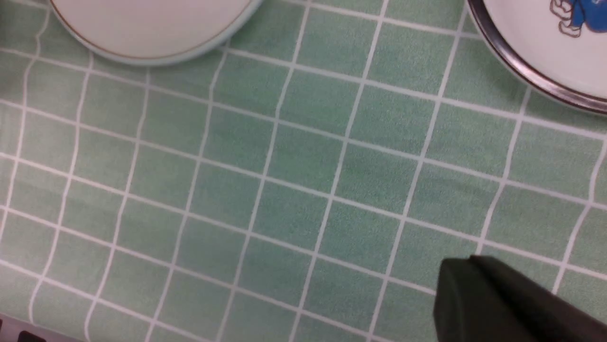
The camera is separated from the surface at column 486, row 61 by 25.9 centimetres.
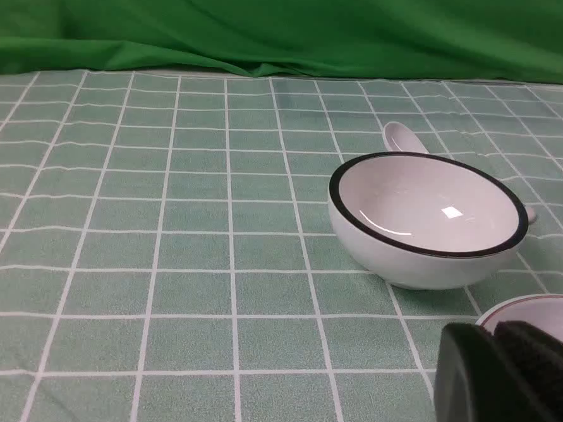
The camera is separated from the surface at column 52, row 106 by 51.9 centimetres.
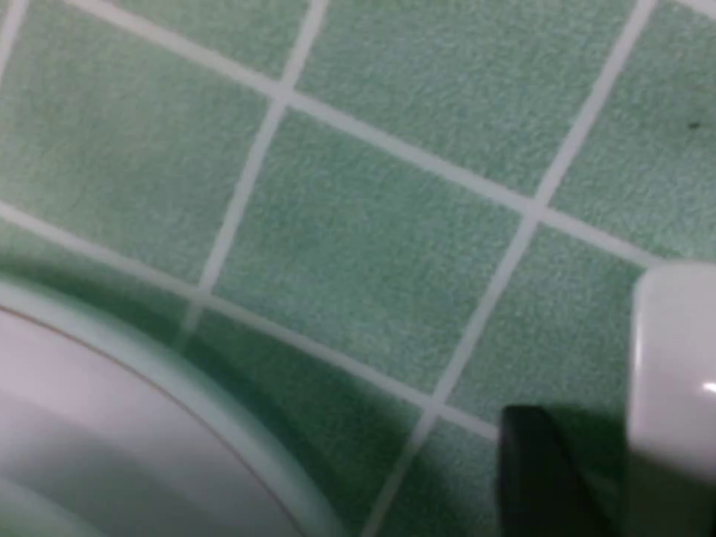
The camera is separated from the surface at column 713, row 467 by 10.1 centimetres.
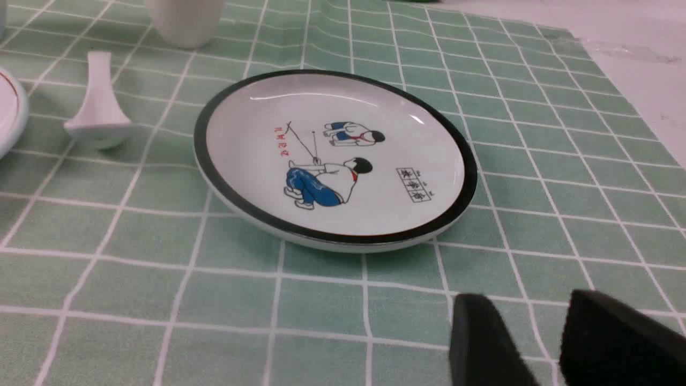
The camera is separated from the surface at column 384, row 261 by 29.3 centimetres.
